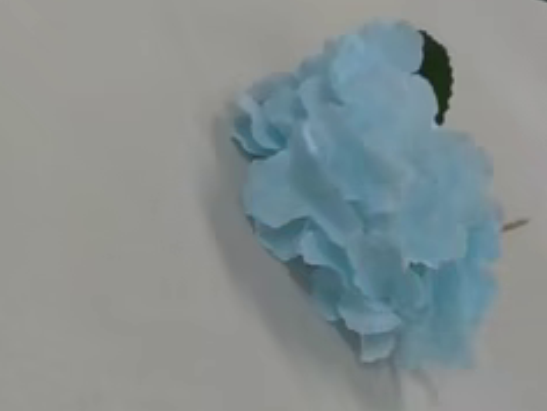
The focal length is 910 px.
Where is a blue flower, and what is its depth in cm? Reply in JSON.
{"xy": [392, 226], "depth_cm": 39.3}
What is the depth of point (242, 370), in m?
0.368
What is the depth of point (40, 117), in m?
0.381
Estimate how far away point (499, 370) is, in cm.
49.0
